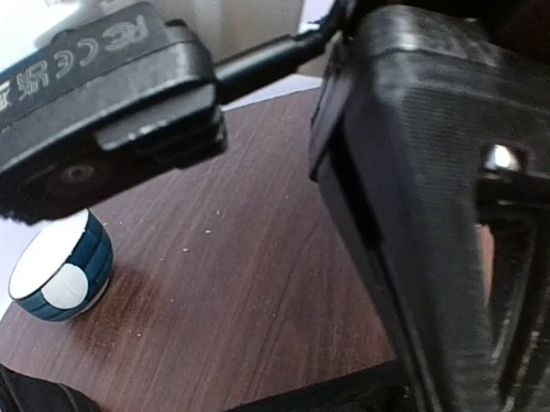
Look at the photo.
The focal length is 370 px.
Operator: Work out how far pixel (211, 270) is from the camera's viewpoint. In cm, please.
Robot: approx. 28.0 centimetres
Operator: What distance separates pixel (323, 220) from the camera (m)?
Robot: approx. 0.268 metres
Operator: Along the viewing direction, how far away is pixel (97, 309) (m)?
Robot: approx. 0.308 metres
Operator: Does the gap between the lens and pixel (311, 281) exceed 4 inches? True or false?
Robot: true
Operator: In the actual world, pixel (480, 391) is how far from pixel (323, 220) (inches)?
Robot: approx. 8.6 inches
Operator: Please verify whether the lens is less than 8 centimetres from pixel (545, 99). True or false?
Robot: true
